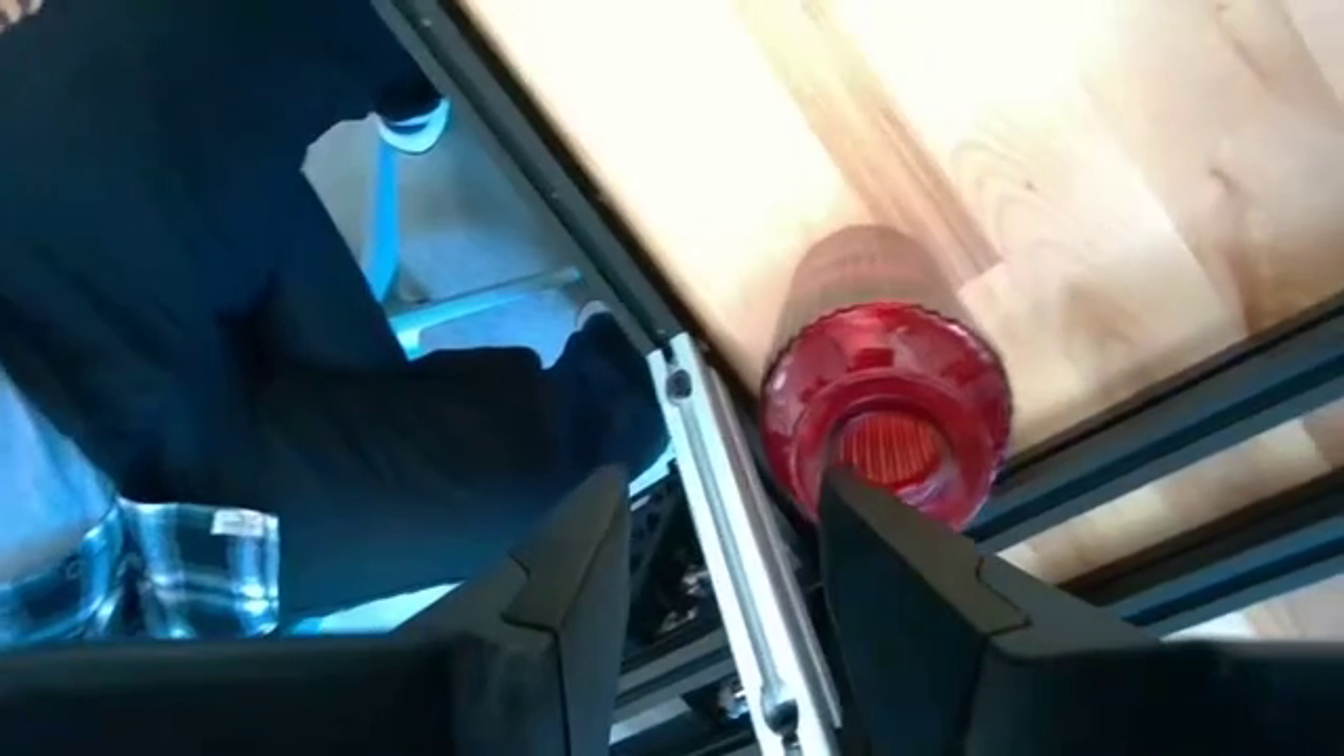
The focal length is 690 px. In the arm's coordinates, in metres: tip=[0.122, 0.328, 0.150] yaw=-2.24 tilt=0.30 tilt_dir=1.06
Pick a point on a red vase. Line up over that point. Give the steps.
Red vase: at (883, 412)
Spot straight below the gripper: (822, 273)
Offset right in the image ~ 0.022 m
Offset up in the image ~ 0.003 m
Image right, in the arm's axes = (cos(yaw), sin(yaw)) = (cos(-2.24), sin(-2.24)) = (-0.620, -0.784)
Image up, in the arm's axes = (-sin(yaw), cos(yaw)) = (0.784, -0.620)
Move = offset right * image right + offset up * image up = 0.022 * (-0.620, -0.784) + 0.003 * (0.784, -0.620) = (-0.011, -0.019) m
New position = tip + move = (0.122, 0.328) + (-0.011, -0.019) = (0.111, 0.309) m
Distance to move = sqrt((-0.011)**2 + (-0.019)**2) = 0.022 m
Lined up before moving (within 0.02 m)? 0.022 >= 0.02, so no
